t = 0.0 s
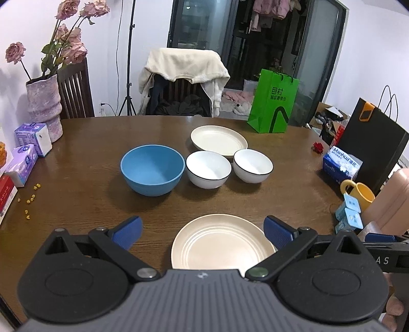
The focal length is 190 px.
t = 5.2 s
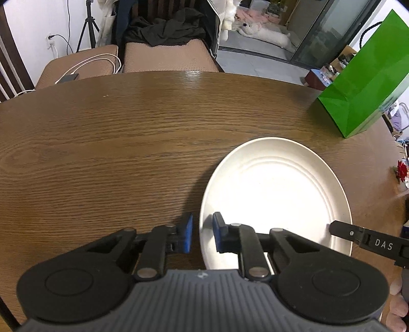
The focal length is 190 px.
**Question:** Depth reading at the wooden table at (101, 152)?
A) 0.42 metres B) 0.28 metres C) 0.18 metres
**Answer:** C) 0.18 metres

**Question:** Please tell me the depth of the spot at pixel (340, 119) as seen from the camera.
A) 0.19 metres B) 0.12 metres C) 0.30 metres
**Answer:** C) 0.30 metres

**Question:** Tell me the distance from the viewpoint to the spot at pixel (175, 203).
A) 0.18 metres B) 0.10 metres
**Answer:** A) 0.18 metres

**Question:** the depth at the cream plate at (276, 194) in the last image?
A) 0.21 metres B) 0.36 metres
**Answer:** A) 0.21 metres

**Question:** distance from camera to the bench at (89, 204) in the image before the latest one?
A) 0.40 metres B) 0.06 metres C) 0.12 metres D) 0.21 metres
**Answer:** A) 0.40 metres

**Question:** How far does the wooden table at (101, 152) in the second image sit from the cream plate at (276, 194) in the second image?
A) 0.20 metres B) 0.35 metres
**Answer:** A) 0.20 metres

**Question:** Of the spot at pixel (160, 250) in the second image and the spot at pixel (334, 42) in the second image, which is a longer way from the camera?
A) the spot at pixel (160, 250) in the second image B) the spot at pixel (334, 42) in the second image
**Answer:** B) the spot at pixel (334, 42) in the second image

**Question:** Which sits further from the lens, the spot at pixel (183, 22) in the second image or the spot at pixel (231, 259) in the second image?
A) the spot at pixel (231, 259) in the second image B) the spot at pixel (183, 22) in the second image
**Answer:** B) the spot at pixel (183, 22) in the second image

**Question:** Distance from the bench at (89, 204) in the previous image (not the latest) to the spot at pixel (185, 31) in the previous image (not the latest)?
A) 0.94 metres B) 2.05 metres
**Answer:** B) 2.05 metres

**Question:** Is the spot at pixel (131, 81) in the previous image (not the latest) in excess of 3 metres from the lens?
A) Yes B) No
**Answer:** B) No

